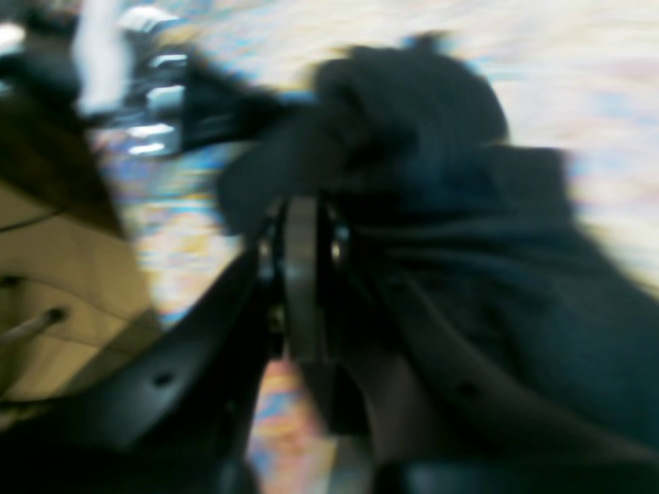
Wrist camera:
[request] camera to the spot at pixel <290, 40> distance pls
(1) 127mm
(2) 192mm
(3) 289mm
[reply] (3) 289mm
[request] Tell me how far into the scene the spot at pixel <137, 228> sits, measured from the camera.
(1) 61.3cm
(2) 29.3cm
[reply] (2) 29.3cm
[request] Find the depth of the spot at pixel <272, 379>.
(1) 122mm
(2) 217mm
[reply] (2) 217mm
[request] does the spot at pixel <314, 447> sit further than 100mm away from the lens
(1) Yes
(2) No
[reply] (1) Yes
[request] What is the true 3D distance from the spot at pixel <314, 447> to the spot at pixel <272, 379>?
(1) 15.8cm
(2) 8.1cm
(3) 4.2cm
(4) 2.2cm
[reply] (3) 4.2cm
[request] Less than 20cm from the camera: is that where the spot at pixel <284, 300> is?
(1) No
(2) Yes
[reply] (2) Yes
